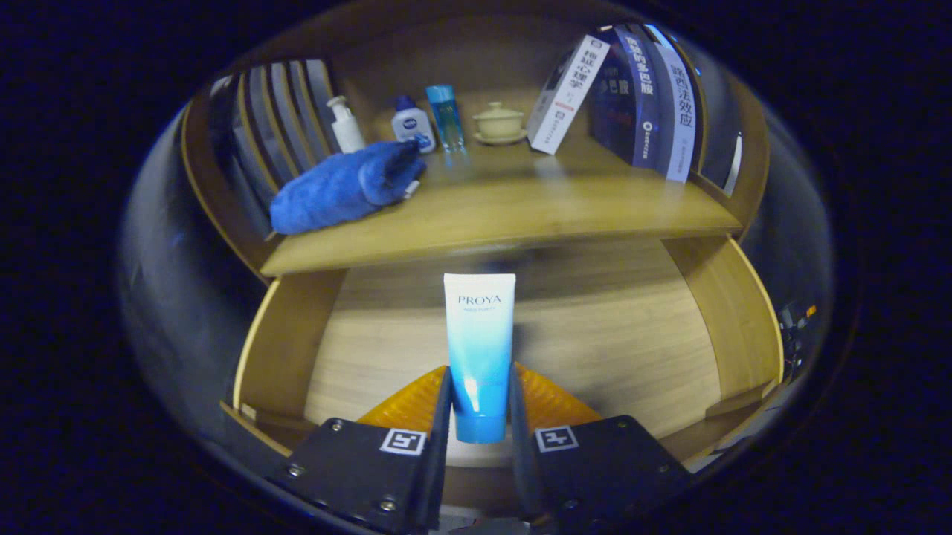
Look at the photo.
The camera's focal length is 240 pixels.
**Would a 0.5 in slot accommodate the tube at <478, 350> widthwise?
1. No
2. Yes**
1. No

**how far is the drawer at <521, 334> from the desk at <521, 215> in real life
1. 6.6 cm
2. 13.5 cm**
2. 13.5 cm

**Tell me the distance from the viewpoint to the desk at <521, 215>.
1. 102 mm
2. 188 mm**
2. 188 mm

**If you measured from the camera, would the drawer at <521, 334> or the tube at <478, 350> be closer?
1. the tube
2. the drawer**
1. the tube

